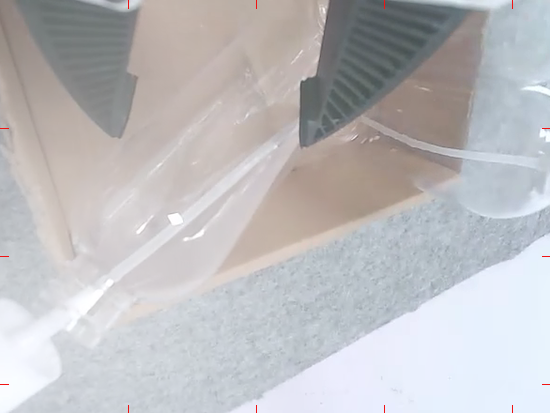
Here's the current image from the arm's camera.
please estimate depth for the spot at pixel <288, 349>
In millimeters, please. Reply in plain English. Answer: The distance from the camera to the spot at pixel <288, 349> is 299 mm.
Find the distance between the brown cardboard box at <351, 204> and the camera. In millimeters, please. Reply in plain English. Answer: Measured from the camera, the brown cardboard box at <351, 204> is 184 mm away.
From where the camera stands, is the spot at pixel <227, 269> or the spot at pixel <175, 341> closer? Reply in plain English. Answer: Comparing the spot at pixel <227, 269> with the spot at pixel <175, 341>, the nearer to the camera is the spot at pixel <227, 269>.
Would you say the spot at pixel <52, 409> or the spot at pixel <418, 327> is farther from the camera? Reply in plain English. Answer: Looking at the spot at pixel <52, 409> and the spot at pixel <418, 327>, the one further back is the spot at pixel <418, 327>.
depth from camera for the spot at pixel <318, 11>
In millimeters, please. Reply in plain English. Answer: Seen from the camera, the spot at pixel <318, 11> lies at a depth of 193 mm.
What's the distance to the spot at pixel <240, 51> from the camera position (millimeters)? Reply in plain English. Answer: The camera sees the spot at pixel <240, 51> at a depth of 181 mm.
